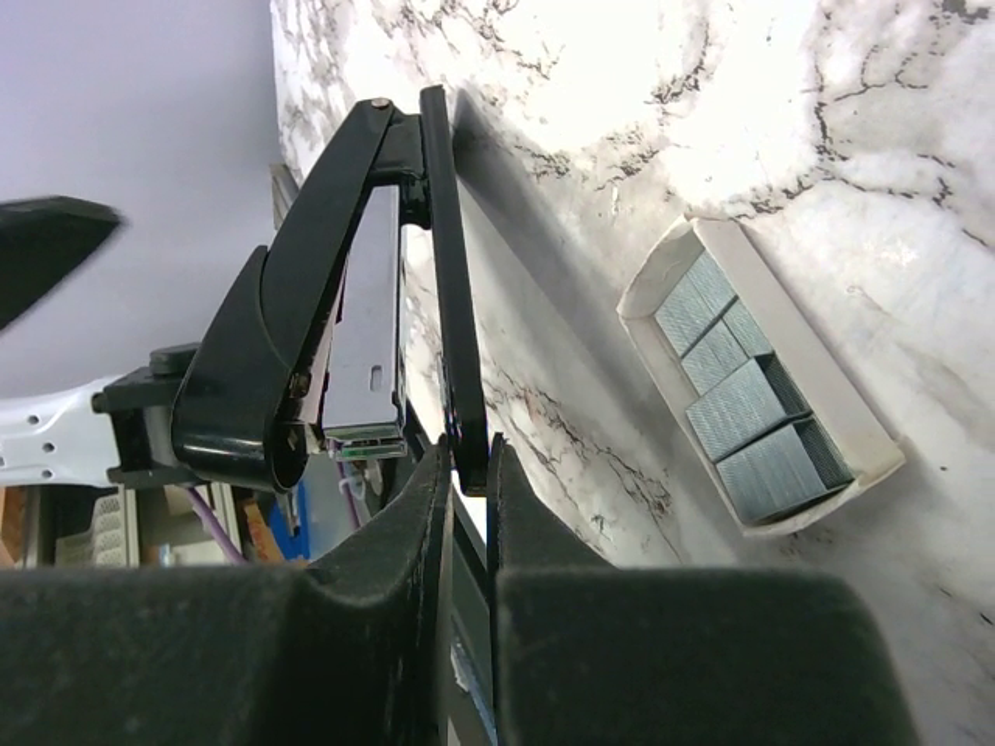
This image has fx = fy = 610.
- Is it the small cream box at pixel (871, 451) or the black stapler that's closer to the gripper fingers?
a: the small cream box b: the black stapler
- b: the black stapler
- What lateral offset separates the silver magazine from the gripper's fingertips?
a: 3.1 centimetres right b: 3.1 centimetres left
- b: 3.1 centimetres left
- What's the remaining forward stroke to the silver magazine?
a: 3.3 centimetres b: 0.4 centimetres c: 0.8 centimetres d: 1.6 centimetres
- a: 3.3 centimetres
